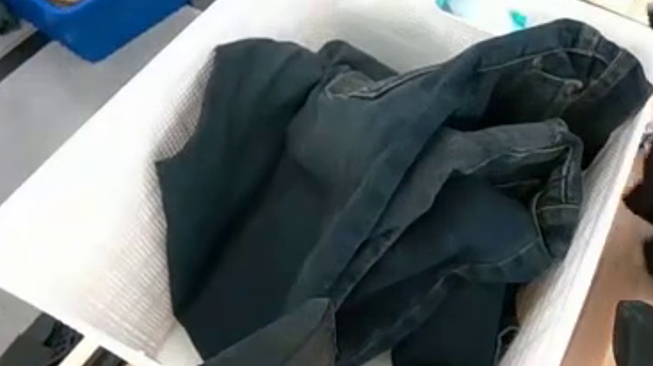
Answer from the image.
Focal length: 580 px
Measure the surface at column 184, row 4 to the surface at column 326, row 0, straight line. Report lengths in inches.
About 65.8 in
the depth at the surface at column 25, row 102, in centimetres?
About 183.4 cm
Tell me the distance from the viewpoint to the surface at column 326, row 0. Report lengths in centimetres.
About 51.8 cm
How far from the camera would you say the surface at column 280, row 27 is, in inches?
About 19.0 in
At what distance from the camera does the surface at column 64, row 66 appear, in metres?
About 1.917 m
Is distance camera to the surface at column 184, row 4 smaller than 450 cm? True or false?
True
